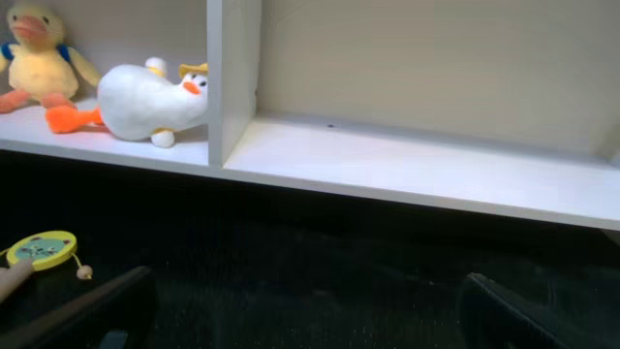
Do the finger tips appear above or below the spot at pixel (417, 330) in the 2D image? In the 2D image, the finger tips are above the spot at pixel (417, 330).
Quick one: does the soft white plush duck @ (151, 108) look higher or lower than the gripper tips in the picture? In the picture, the soft white plush duck @ (151, 108) appears higher than the gripper tips.
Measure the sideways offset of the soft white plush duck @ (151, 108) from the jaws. Around 15.7 cm to the left.
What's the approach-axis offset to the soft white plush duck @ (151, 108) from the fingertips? Around 22.9 cm forward.
